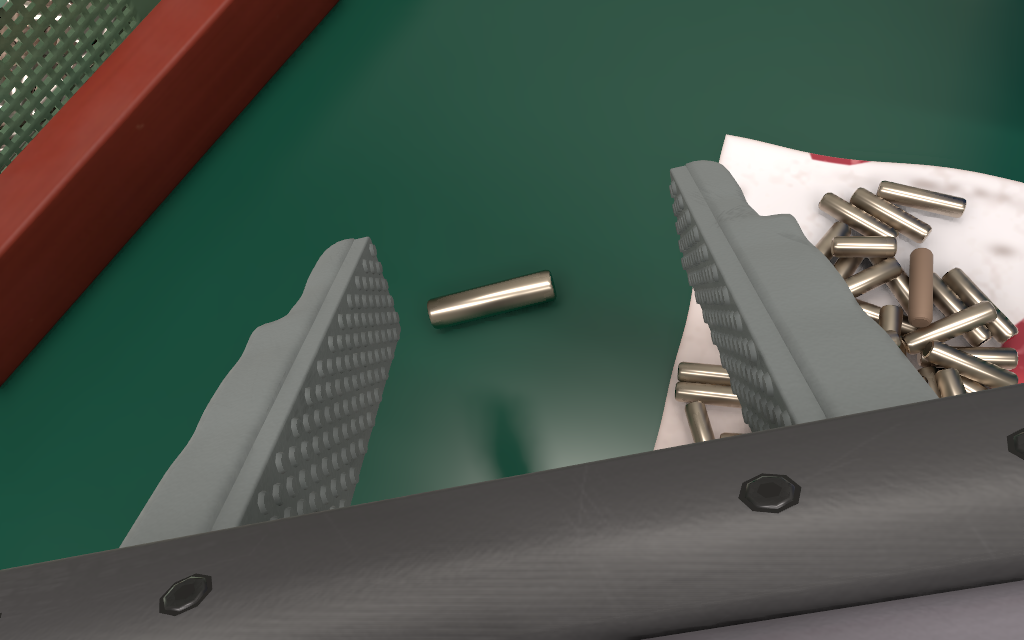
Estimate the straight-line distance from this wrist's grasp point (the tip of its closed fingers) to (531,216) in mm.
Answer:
96

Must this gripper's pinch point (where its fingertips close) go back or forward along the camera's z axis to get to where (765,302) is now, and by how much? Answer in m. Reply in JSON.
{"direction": "back", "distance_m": 0.070}

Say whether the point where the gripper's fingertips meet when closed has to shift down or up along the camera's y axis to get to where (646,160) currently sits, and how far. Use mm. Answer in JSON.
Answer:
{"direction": "up", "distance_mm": 38}

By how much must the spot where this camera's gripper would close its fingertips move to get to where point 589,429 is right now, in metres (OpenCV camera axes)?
(0.019, 0.047, 0.064)

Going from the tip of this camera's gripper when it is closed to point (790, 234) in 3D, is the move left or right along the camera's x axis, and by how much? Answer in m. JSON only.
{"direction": "right", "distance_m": 0.040}

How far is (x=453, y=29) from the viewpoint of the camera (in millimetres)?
314

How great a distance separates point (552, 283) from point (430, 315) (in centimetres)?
3.9

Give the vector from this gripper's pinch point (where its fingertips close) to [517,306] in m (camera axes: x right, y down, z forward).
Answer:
(-0.002, 0.011, 0.077)

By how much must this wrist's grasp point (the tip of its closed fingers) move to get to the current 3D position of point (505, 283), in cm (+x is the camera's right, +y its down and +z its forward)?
(-0.6, 0.4, 7.6)

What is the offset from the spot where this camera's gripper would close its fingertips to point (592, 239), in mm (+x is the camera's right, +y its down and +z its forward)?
(22, -11, 86)

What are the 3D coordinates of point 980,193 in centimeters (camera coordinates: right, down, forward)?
(13.8, -3.7, 24.9)

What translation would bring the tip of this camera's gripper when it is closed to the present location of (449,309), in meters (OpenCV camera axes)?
(-0.023, 0.012, 0.077)

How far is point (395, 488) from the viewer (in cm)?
25.5

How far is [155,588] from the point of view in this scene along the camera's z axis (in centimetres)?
7.5

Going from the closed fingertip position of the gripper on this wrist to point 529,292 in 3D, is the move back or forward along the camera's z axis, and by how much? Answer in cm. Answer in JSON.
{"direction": "forward", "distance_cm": 7.4}

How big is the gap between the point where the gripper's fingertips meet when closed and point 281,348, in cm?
6.5

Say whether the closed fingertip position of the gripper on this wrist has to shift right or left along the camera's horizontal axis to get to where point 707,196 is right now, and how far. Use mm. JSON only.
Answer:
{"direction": "right", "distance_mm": 32}

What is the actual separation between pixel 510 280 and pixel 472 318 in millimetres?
17

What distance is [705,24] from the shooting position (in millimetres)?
291
